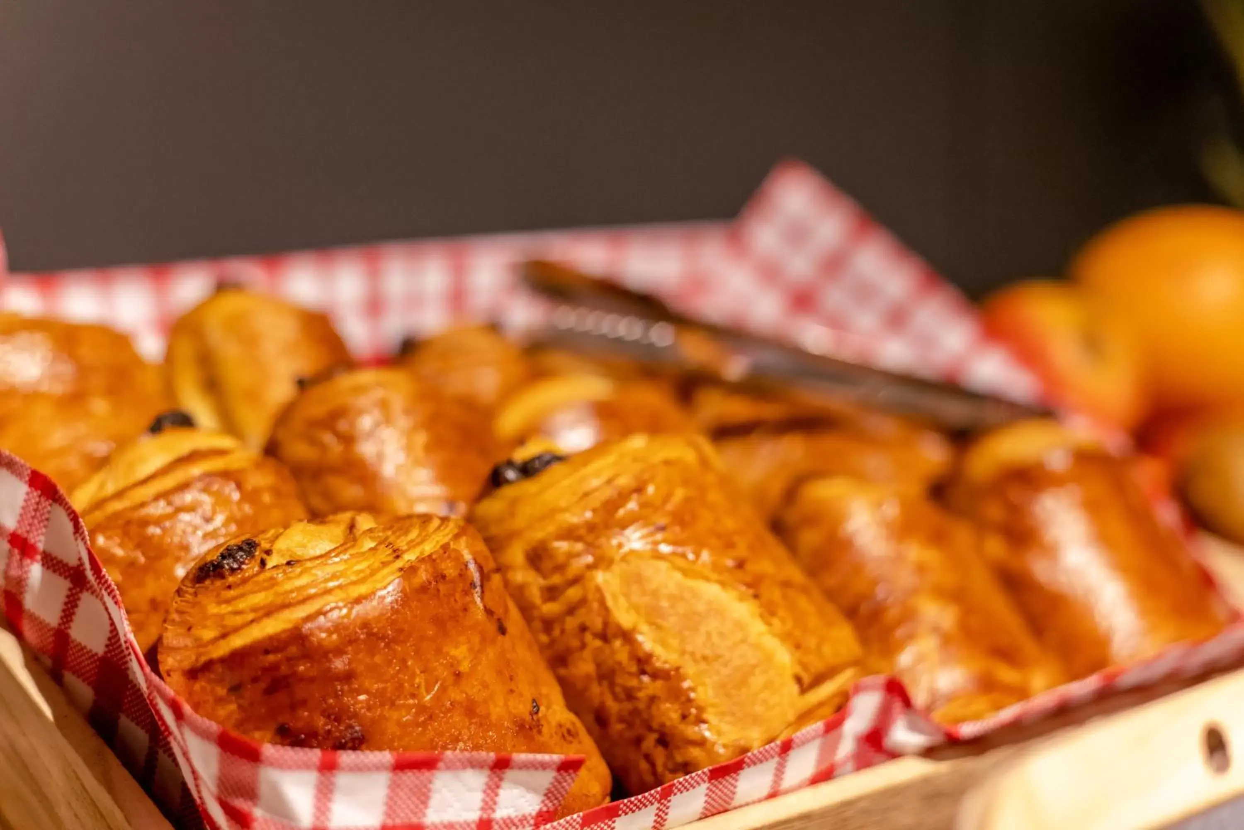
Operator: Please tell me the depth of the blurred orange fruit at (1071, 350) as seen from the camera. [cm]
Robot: 62.5
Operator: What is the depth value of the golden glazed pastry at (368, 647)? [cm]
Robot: 35.3
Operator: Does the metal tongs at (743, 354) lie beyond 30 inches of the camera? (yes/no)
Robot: no
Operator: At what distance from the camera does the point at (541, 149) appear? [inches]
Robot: 23.4
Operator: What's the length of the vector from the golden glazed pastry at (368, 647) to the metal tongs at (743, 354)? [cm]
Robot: 22.3
